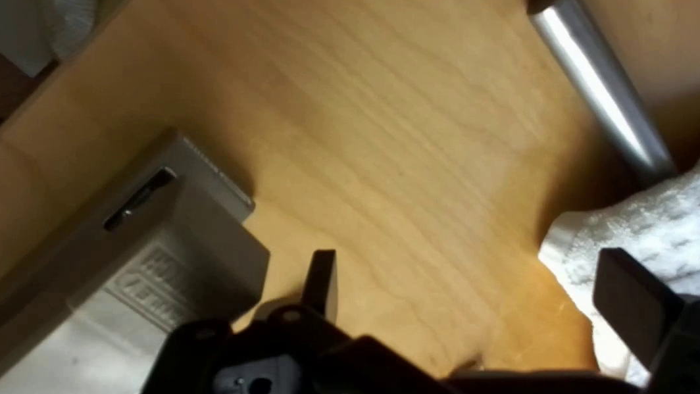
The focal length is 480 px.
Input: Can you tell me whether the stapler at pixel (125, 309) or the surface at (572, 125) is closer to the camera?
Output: stapler at pixel (125, 309)
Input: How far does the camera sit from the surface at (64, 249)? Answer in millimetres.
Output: 145
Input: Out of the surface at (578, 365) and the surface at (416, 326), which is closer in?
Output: surface at (416, 326)
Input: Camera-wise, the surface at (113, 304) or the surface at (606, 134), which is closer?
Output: surface at (113, 304)
